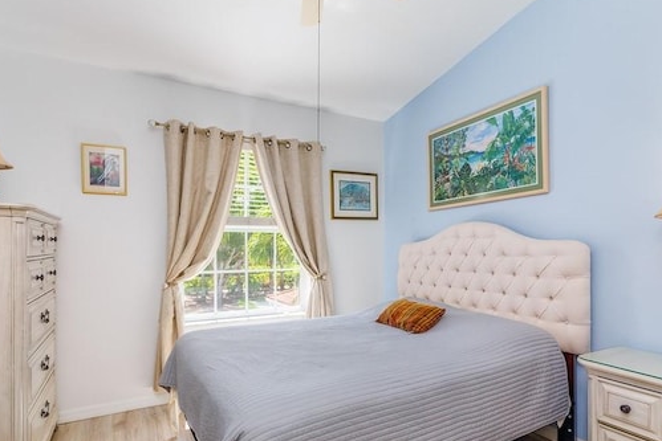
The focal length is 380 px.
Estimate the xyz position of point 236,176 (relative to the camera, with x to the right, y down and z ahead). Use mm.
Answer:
(-845, -382, 3381)

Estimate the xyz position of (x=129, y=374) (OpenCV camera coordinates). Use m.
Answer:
(-1.59, 1.21, 2.86)

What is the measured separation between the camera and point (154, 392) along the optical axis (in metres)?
2.93

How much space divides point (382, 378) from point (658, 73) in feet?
6.89

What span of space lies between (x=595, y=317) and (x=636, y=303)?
226 millimetres

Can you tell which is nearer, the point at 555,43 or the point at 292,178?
the point at 555,43

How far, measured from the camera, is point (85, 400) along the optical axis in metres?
2.70

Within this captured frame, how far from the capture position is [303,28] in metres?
2.67

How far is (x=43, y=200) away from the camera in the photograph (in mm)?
2684

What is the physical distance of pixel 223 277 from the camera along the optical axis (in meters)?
3.40

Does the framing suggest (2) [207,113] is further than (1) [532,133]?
Yes

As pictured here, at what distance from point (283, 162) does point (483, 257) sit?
194 centimetres

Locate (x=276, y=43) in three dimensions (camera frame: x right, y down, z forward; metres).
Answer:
(-0.39, -1.27, 2.79)

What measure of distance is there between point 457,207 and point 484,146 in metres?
0.54

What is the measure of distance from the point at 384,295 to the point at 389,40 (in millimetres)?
2475

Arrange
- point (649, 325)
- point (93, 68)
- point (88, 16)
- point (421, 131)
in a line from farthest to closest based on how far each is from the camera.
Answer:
point (421, 131), point (93, 68), point (88, 16), point (649, 325)

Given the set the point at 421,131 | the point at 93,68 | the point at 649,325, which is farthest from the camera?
the point at 421,131

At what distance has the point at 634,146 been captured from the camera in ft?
6.91

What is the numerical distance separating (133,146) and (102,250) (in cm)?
86

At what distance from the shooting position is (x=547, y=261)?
7.67ft

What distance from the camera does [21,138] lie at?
104 inches

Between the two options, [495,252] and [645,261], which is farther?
[495,252]

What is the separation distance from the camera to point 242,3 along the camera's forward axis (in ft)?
7.87
